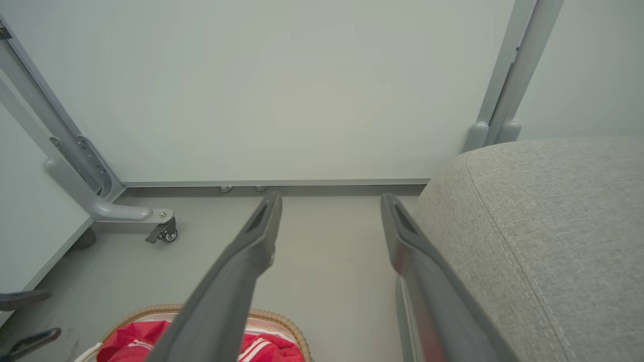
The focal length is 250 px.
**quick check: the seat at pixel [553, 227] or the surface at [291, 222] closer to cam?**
the seat at pixel [553, 227]

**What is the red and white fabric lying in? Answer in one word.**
Basket

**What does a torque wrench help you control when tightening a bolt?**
How tightly it is turned

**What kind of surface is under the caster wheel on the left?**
A plain, smooth grey floor

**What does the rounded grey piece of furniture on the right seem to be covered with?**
It seems to be covered with woven grey fabric.

